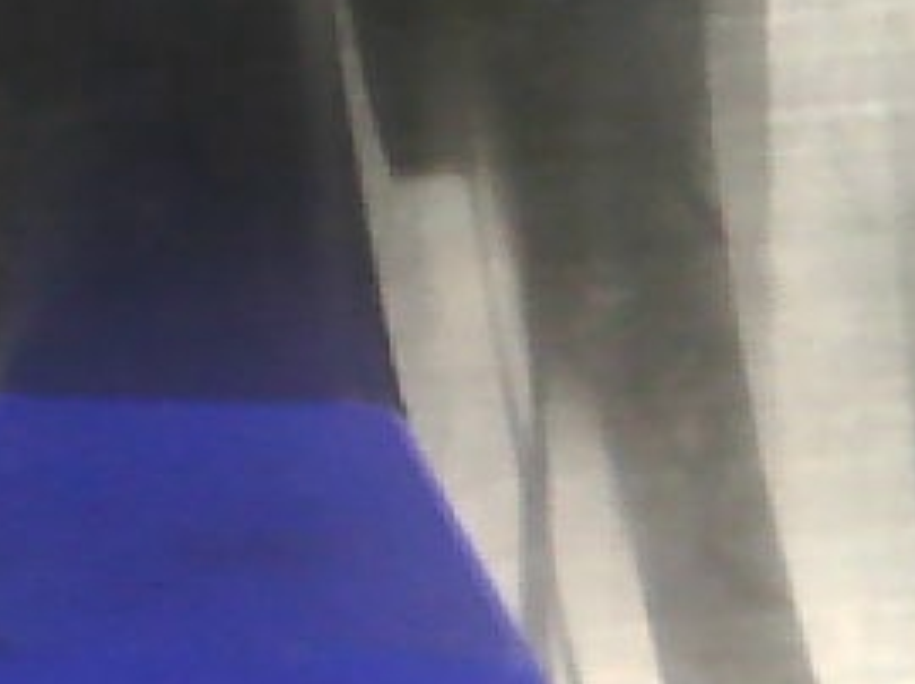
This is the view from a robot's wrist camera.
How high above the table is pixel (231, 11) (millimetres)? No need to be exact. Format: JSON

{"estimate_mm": 0}

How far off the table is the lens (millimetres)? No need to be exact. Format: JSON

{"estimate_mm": 170}

